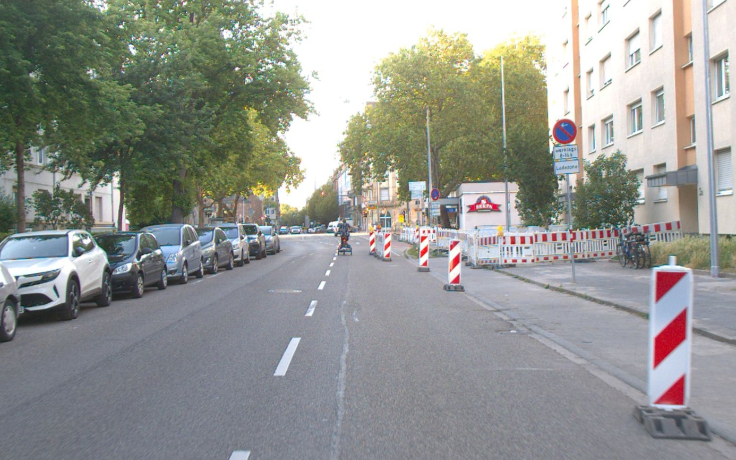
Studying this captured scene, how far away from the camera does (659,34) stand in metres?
33.2

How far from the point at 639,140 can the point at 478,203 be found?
3233 cm

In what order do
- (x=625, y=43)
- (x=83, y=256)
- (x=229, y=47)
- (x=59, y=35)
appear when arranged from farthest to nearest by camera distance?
(x=229, y=47), (x=625, y=43), (x=59, y=35), (x=83, y=256)

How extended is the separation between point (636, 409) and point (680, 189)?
25253mm

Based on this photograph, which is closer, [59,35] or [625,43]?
[59,35]

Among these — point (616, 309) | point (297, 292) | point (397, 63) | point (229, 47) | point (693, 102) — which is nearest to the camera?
point (616, 309)

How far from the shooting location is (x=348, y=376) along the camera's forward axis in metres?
8.69

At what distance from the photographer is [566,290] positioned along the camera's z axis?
61.5ft

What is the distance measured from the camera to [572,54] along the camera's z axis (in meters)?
48.9

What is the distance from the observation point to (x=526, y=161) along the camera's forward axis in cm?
4243

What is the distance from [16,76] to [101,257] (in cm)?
822

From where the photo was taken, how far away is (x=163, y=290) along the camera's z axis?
2159cm

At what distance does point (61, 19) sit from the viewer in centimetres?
2197

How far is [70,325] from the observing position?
1379 centimetres

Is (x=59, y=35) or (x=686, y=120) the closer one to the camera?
(x=59, y=35)

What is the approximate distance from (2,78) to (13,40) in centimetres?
97

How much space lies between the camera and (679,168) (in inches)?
1206

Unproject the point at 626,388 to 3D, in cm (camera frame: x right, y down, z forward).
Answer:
(244, 142, 811)

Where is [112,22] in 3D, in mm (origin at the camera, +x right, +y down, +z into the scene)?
(-6460, -4999, 21609)

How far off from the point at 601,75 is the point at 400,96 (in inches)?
1317

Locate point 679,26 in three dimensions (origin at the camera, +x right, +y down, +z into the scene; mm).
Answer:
(11161, -6925, 30647)

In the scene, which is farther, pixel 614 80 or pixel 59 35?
pixel 614 80

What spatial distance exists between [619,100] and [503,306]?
25189 mm
